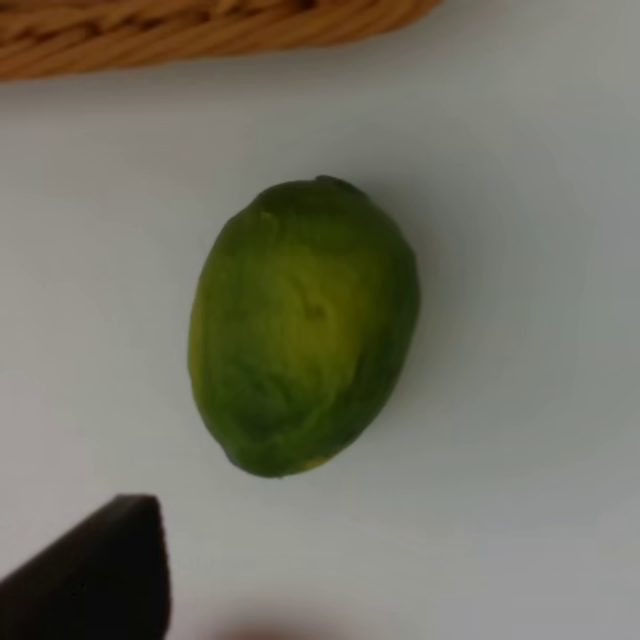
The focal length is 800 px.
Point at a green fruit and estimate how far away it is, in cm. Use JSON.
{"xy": [303, 319], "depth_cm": 21.1}
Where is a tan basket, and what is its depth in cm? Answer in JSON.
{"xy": [48, 36], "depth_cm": 21.0}
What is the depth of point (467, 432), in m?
0.270
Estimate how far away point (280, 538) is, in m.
0.271
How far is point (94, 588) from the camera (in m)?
0.098
